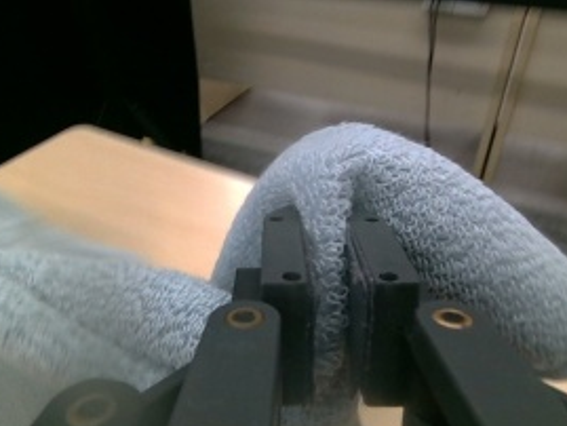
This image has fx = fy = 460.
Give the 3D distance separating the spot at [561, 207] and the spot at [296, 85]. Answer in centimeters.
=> 97 cm
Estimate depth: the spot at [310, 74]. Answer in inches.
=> That's 62 in.
